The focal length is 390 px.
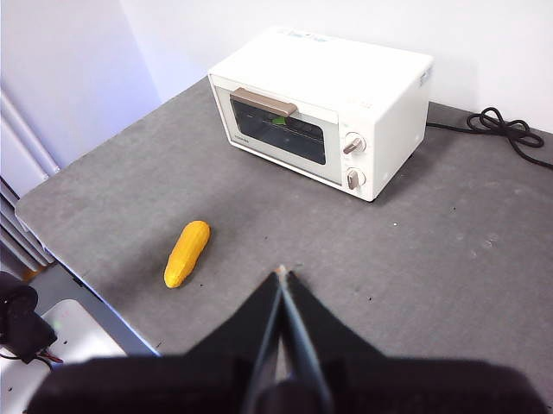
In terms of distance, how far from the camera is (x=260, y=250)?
2.259 feet

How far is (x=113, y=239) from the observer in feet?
2.473

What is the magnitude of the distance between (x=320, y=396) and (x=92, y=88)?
170.3cm

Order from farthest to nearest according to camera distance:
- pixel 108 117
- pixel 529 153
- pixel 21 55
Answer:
pixel 108 117, pixel 21 55, pixel 529 153

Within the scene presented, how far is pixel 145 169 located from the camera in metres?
0.886

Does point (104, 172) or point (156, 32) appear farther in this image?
point (156, 32)

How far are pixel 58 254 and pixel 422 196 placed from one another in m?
0.695

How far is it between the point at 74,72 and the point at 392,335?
145.9cm

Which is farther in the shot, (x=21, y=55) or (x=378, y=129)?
(x=21, y=55)

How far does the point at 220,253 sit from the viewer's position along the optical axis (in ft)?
2.289

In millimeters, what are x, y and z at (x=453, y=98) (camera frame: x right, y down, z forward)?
(375, -238, 865)

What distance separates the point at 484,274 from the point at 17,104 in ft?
4.963

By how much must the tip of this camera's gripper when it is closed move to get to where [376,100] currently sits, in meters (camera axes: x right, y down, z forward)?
(0.142, -0.187, 0.462)

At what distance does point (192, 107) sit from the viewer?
1.032 m

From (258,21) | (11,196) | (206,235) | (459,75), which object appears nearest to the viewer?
(206,235)

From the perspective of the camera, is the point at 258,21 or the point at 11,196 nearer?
the point at 258,21

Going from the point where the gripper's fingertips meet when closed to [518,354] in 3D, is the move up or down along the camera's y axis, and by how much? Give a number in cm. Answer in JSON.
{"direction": "down", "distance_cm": 17.0}

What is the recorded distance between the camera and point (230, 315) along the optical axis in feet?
2.011

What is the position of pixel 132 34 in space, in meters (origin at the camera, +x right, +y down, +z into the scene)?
(-0.592, -0.677, 1.537)

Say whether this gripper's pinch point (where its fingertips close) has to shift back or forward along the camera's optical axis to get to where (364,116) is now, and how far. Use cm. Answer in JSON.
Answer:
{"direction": "forward", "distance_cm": 44.3}

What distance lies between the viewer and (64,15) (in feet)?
4.421

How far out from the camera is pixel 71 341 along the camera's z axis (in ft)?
2.061

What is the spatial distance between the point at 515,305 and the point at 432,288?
0.112 m

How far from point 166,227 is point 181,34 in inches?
33.60

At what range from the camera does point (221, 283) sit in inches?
25.78

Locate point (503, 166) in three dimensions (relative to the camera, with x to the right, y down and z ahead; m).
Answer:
(0.416, -0.076, 0.741)

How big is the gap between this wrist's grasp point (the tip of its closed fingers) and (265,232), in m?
0.582
